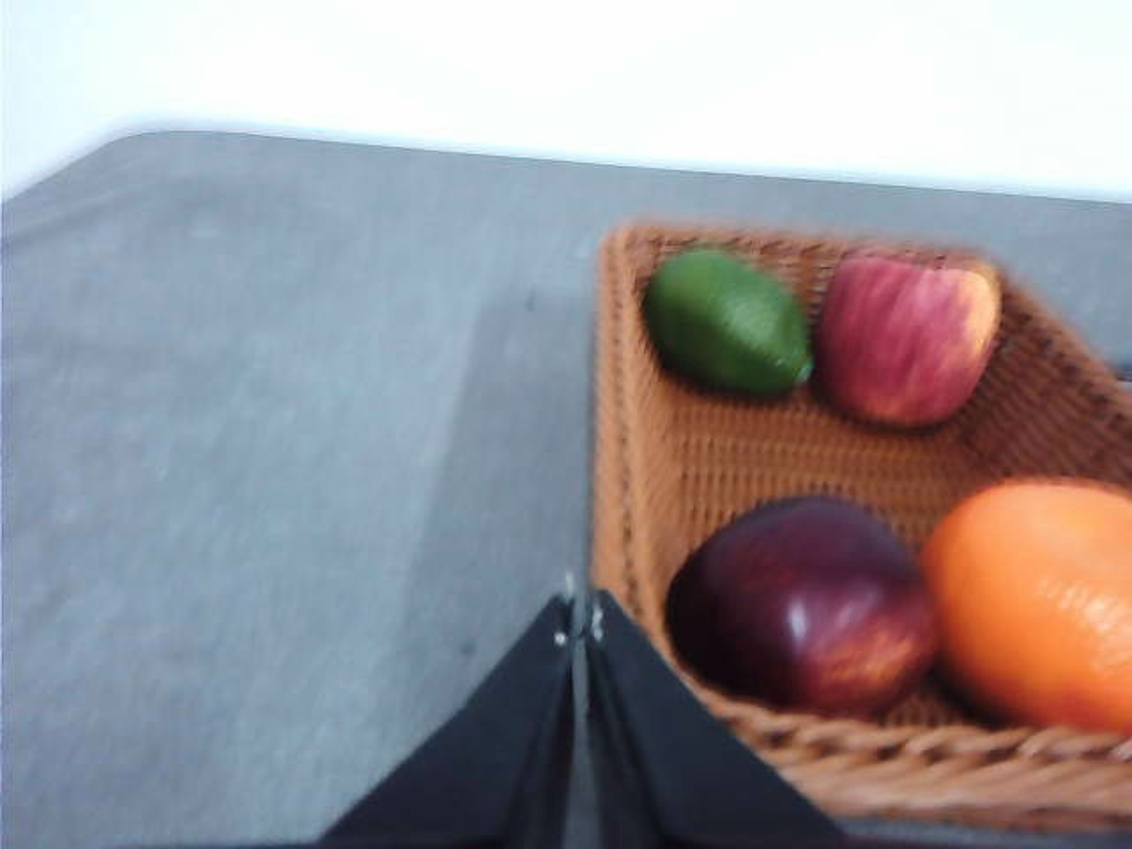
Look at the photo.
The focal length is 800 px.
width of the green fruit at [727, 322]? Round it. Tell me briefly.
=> Probably around 2 in.
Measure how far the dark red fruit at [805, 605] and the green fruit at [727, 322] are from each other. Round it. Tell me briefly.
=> 7 in
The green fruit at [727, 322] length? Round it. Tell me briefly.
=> Roughly 3 in at its longest.
